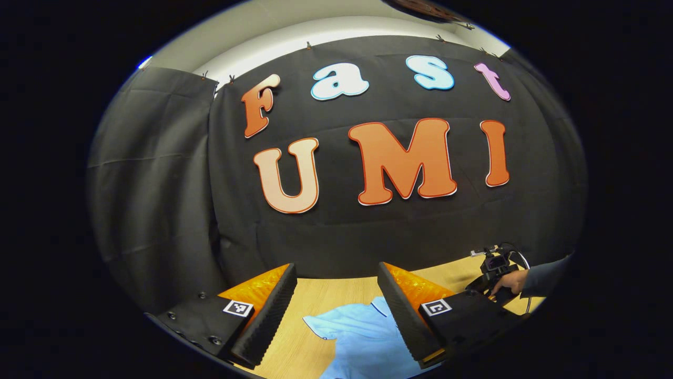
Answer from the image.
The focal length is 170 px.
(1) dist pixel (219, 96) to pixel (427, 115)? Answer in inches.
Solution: 46.8 in
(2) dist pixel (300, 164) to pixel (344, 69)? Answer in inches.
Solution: 20.1 in
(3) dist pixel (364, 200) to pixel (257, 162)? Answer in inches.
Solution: 19.8 in
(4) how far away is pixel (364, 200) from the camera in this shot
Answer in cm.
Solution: 61.0 cm
